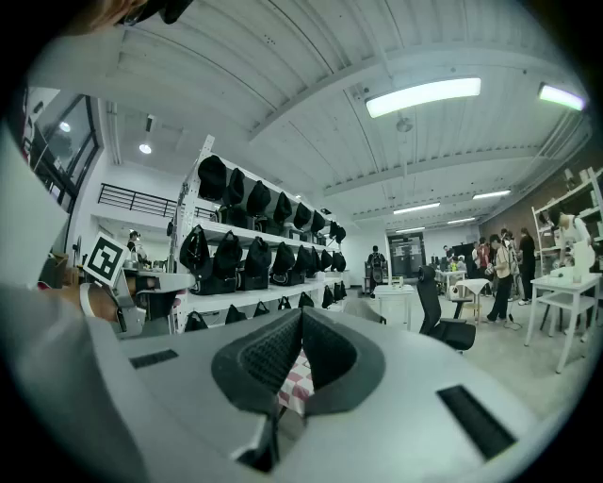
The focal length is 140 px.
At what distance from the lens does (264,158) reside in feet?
6.675

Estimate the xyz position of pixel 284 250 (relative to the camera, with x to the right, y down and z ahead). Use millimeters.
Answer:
(-120, 78, 1017)

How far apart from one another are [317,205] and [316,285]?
218.4 centimetres

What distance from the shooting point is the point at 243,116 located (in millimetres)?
1299

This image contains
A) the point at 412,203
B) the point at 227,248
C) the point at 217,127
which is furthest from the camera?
the point at 412,203

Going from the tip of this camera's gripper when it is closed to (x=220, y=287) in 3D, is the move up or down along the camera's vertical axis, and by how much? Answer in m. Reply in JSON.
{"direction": "down", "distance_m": 0.260}

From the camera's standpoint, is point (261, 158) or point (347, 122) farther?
point (261, 158)

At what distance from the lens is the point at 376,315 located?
1403 mm

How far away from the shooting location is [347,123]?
142.9 cm

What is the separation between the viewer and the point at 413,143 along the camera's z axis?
1.552m

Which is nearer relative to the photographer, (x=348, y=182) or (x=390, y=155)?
(x=390, y=155)

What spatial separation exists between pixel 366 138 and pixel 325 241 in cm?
161.6

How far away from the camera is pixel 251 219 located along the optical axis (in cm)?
108.8

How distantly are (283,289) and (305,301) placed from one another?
8.66 inches

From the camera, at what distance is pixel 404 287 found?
2.054 m

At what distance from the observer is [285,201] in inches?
44.21

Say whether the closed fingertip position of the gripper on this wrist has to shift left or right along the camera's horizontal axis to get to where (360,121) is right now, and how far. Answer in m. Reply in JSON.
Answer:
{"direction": "right", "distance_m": 0.745}

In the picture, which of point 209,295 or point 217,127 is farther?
point 217,127

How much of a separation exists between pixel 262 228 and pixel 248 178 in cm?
43.7

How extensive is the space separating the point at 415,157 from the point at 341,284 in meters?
2.436

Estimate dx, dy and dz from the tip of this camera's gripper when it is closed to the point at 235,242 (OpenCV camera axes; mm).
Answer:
(-346, -35, 618)

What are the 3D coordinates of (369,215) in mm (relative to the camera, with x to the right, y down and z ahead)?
(2180, -758, 4179)

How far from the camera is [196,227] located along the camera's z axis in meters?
0.598

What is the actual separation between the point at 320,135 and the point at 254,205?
151.8cm

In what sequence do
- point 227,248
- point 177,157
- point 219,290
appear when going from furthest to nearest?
point 177,157, point 219,290, point 227,248

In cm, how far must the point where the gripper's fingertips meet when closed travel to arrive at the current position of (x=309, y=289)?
128.7

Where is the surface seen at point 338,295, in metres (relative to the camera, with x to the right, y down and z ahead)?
(0.483, 0.711, 1.697)
